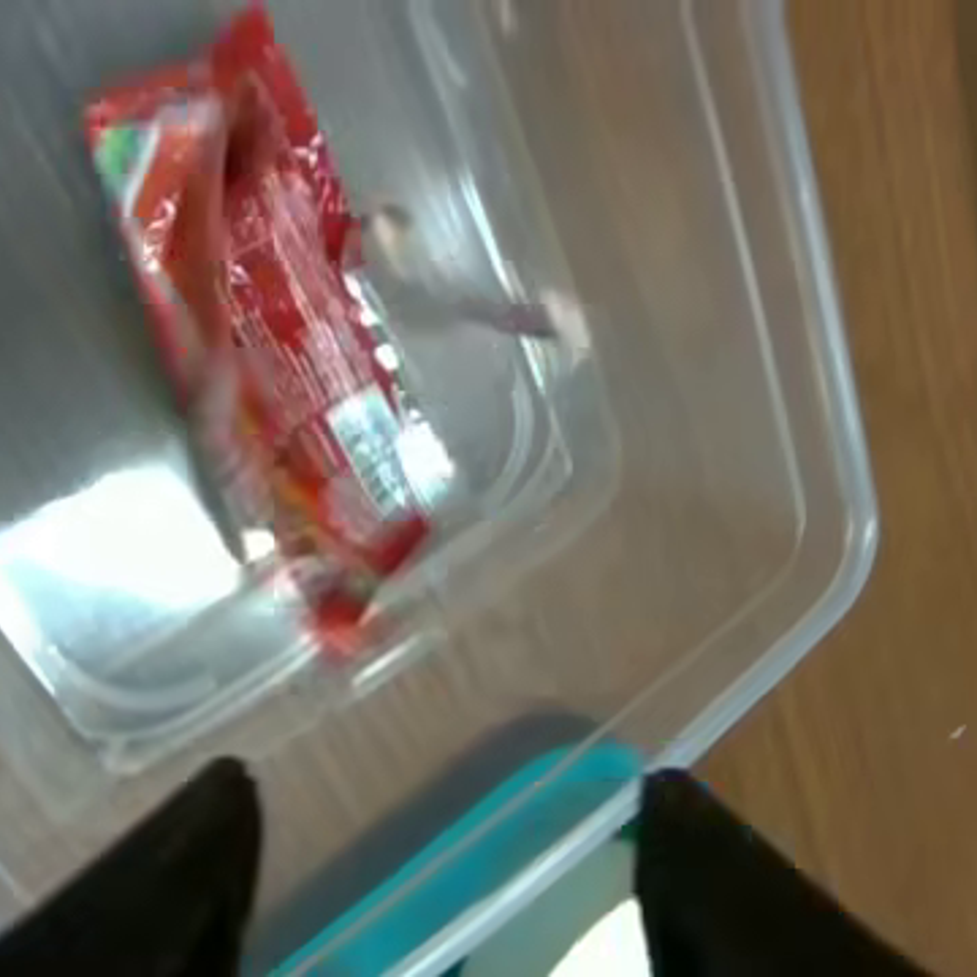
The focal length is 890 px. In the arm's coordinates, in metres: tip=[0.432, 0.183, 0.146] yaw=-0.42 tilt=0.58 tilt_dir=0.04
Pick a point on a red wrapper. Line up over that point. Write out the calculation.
Red wrapper: pixel (210, 147)
Where the gripper would land: (146, 512)
Offset right in the image ≈ 0.013 m
Offset up in the image ≈ 0.086 m
Image right, in the arm's axes = (cos(yaw), sin(yaw)) = (cos(-0.42), sin(-0.42)) = (0.913, -0.408)
Image up, in the arm's axes = (-sin(yaw), cos(yaw)) = (0.408, 0.913)
Move = offset right * image right + offset up * image up = 0.013 * (0.913, -0.408) + 0.086 * (0.408, 0.913) = (0.047, 0.073) m
New position = tip + move = (0.432, 0.183) + (0.047, 0.073) = (0.479, 0.256) m
Length of the move = sqrt(0.047^2 + 0.073^2) = 0.087 m
Lined up already (within 0.02 m)? 0.087 >= 0.02, so no
